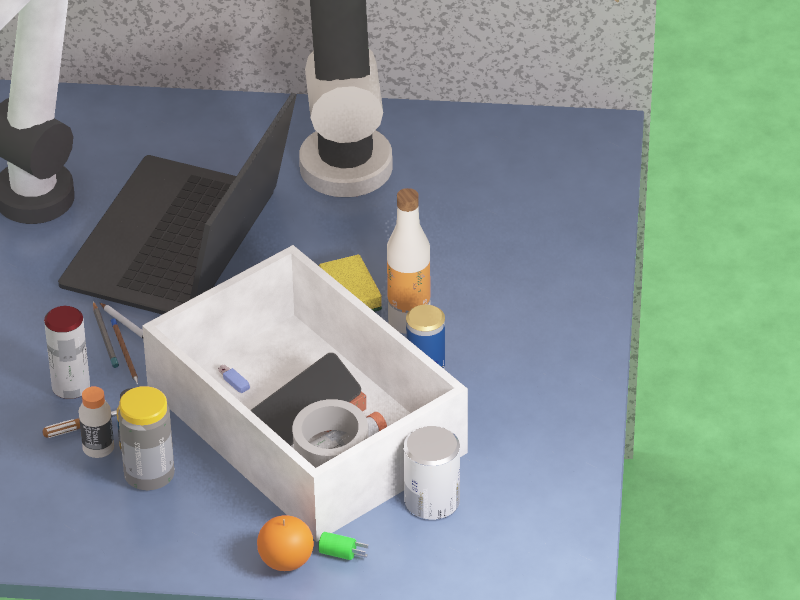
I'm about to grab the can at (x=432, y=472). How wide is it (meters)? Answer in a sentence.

A grasp on the can at (x=432, y=472) requires a jaw opening of about 0.07 m.

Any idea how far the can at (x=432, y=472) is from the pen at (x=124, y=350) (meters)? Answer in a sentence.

The distance from the can at (x=432, y=472) to the pen at (x=124, y=350) is 0.55 m.

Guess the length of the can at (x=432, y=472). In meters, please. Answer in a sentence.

The span of the can at (x=432, y=472) along its longest direction is 0.13 m.

